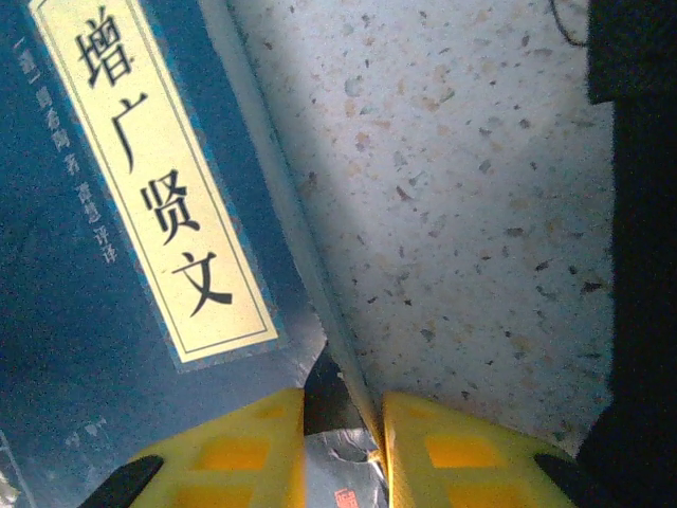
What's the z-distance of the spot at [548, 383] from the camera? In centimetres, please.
approximately 8.1 centimetres
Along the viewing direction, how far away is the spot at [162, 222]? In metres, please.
approximately 0.095 metres
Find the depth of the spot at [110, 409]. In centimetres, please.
approximately 11.3 centimetres
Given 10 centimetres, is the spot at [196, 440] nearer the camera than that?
yes
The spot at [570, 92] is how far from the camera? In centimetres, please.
approximately 7.2 centimetres
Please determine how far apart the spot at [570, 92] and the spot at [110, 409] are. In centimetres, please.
approximately 13.2 centimetres
